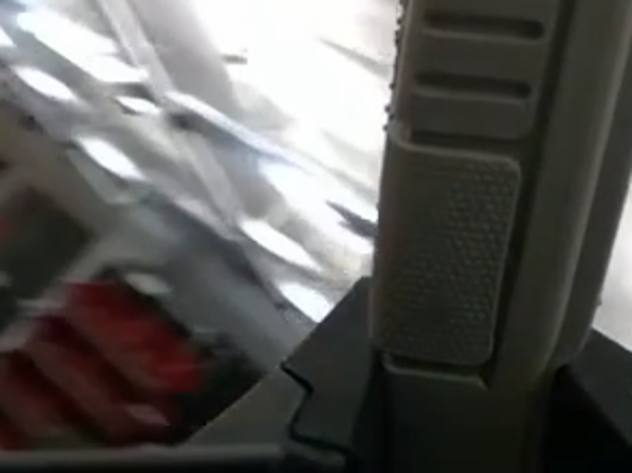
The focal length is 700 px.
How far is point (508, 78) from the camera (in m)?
0.069
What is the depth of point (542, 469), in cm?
8.0
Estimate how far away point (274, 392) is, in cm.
6.9
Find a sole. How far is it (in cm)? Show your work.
Location: (448, 312)
Opposite edges: (386, 164), (621, 203)
Apparent size = sqrt((621 - 386)^2 + (203 - 164)^2) = 238 px
Physical size ≈ 2.5 cm
Depth = focal length * physical size / apparent size = 700 * 2.5 / 238 = 7.4 cm
